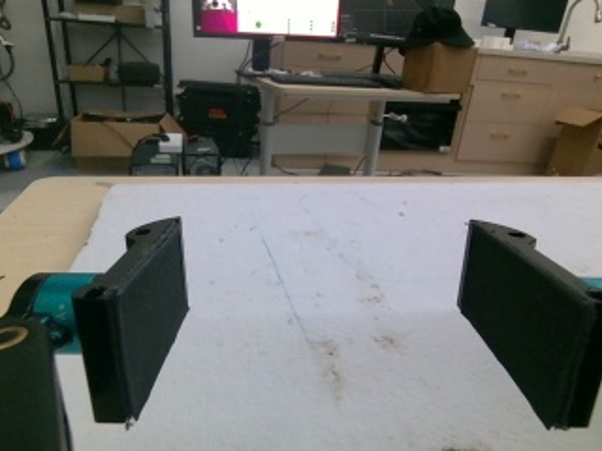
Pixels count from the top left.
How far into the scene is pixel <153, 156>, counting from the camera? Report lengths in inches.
63.6 in.
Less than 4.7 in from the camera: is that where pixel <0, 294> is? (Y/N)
N.
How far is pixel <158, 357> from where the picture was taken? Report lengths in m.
0.080 m.
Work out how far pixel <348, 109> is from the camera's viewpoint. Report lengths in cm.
214.1 cm.
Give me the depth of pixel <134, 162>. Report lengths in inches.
62.3 in.
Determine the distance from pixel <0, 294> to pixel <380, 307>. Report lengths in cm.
24.3 cm.
